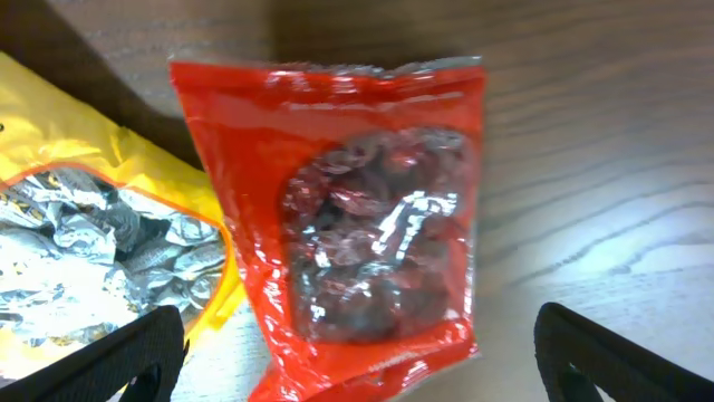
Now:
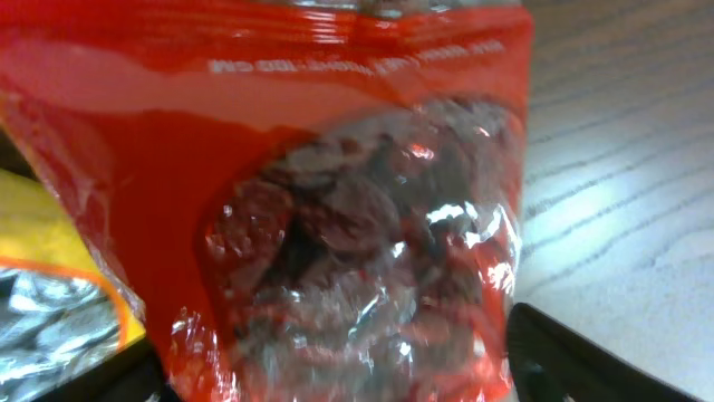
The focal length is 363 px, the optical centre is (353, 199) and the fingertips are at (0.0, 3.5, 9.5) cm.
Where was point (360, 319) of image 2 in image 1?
[363, 261]
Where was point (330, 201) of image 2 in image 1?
[348, 183]
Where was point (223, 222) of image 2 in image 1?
[290, 191]
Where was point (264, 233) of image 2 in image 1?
[310, 199]
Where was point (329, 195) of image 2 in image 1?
[348, 180]
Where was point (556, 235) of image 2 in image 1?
[535, 236]
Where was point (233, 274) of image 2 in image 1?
[292, 222]
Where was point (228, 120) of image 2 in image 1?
[296, 134]
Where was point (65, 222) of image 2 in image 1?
[207, 188]
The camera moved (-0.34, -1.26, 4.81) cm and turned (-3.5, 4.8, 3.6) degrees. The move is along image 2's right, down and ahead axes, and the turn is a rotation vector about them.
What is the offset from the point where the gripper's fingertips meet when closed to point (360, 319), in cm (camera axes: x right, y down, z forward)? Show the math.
Match in image 1: (363, 261)
Lens distortion: small
Without the rotation = (363, 261) rotated by (3.5, -4.8, -3.6) degrees = (336, 239)
Shift in y = 239 - 319 = -80 px
Pixels from centre = 239 - 199 = 40 px
Depth = (focal length · move down - pixels from centre · move ahead) / shift = (363 · (-1.26) - 40 · 4.81) / (-80) = (-457.38 - 192.4) / (-80) = -649.78 / (-80) = 8.1 cm
Right of the camera = (x - centre x) · depth / focal length = (360 - 353) · 8.1 / 363 = 0.2 cm
Down from the camera = (y - centre y) · depth / focal length = (319 - 199) · 8.1 / 363 = 2.7 cm
Offset = (right, down, depth) - fingertips = (0.2, 2.7, 8.1) - (0.0, 3.5, 9.5) = (0.2, -0.8, -1.4) cm
Is that point where the fingertips would close? maybe
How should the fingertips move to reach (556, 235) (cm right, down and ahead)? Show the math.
Match in image 1: (535, 236)
Lens distortion: small
Without the rotation = (535, 236) rotated by (3.5, -4.8, -3.6) degrees = (499, 203)
Shift in x = 499 - 556 = -57 px
Pixels from centre = 499 - 353 = 146 px
Depth = (focal length · move right - pixels from centre · move ahead) / shift = (363 · (-0.34) - 146 · 4.81) / (-57) = (-123.42 - 702.26) / (-57) = -825.68 / (-57) = 14.5 cm
Right of the camera = (x - centre x) · depth / focal length = (556 - 353) · 14.5 / 363 = 8.1 cm
Down from the camera = (y - centre y) · depth / focal length = (235 - 199) · 14.5 / 363 = 1.4 cm
Offset = (right, down, depth) - fingertips = (8.1, 1.4, 14.5) - (0.0, 3.5, 9.5) = (8.1, -2.1, 5.0) cm
Is that point where the fingertips would close? no
